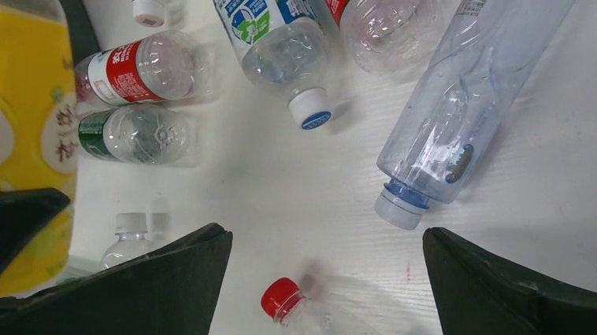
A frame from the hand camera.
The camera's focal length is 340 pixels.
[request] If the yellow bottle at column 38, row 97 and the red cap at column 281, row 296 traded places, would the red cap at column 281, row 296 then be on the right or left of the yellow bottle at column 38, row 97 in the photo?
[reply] left
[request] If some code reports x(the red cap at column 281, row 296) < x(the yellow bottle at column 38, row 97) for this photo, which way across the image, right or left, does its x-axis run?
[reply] left
